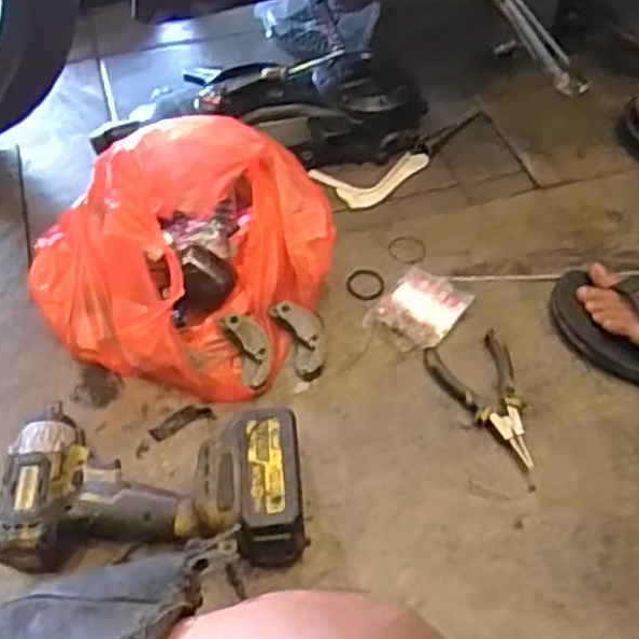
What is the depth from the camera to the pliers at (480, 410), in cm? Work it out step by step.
Edge pixels: (424, 350), (534, 468)
True size across the line of sight ≈ 16.1 cm
Apparent size = √((534 − 424)² + (468 − 350)²) = 161 px
Focal length ≈ 800 px
Distance = focal length × true size / apparent size = 800 × 16.1 / 161 = 80.0 cm
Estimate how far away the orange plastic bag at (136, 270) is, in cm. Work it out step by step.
Edge pixels: (261, 132), (117, 374)
True size across the line of sight ≈ 30.5 cm
Apparent size = √((261 − 117)² + (374 − 132)²) = 282 px
Distance = focal length × true size / apparent size = 800 × 30.5 / 282 = 86.5 cm
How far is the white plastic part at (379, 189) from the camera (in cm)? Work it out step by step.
Edge pixels: (311, 178), (429, 156)
True size across the line of sight ≈ 15.3 cm
Apparent size = √((429 − 311)² + (178 − 156)²) = 120 px
Distance = focal length × true size / apparent size = 800 × 15.3 / 120 = 102.0 cm
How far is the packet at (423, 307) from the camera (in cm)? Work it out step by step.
Edge pixels: (452, 283), (398, 345)
True size across the line of sight ≈ 8.9 cm
Apparent size = √((452 − 398)² + (345 − 283)²) = 82 px
Distance = focal length × true size / apparent size = 800 × 8.9 / 82 = 86.8 cm
